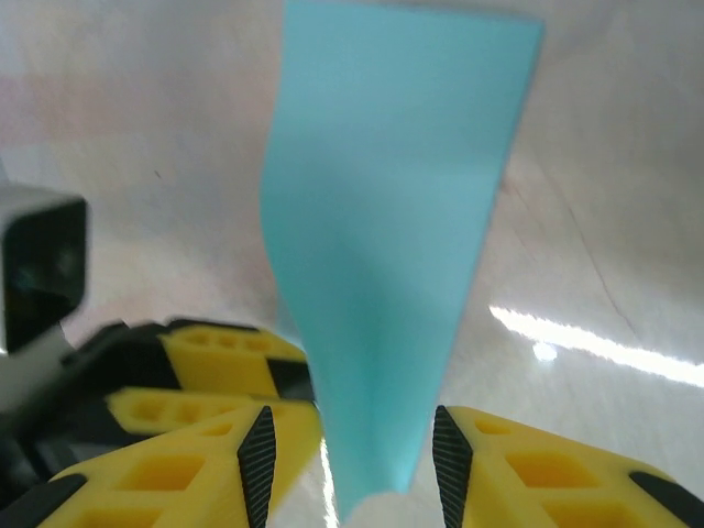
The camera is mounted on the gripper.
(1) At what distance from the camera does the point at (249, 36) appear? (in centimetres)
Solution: Somewhere near 17.2 cm.
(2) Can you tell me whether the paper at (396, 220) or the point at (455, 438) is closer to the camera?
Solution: The point at (455, 438).
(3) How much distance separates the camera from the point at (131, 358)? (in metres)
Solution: Depth: 0.164 m.
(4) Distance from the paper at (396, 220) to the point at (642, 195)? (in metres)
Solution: About 0.074 m.
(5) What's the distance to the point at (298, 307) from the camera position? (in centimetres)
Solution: The point at (298, 307) sits about 21.0 cm away.
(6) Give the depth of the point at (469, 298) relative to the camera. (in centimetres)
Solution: It's 14.3 cm away.
